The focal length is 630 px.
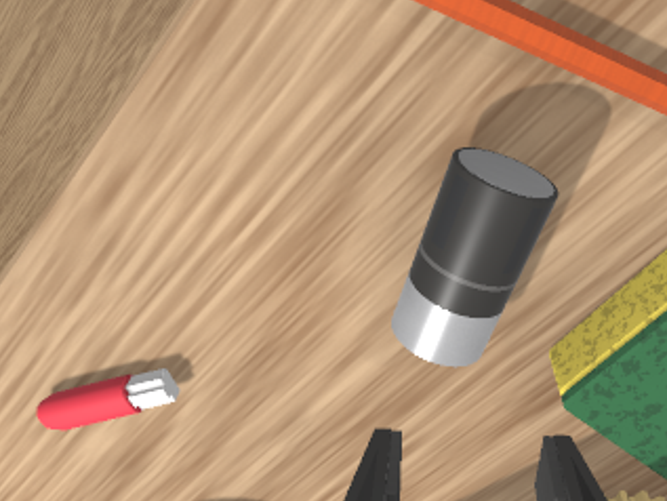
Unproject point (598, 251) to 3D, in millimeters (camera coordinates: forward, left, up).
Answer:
(208, -91, -1)

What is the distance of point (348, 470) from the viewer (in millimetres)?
269

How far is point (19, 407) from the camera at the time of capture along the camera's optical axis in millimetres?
271

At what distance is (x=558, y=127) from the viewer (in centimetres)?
19.1

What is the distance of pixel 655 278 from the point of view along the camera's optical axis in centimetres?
19.8

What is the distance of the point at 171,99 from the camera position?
204 millimetres

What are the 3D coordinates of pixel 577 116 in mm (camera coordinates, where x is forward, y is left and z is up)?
(189, -75, 40)

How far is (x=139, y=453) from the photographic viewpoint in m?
0.28

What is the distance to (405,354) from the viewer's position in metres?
0.24

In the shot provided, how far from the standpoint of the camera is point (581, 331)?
0.21m
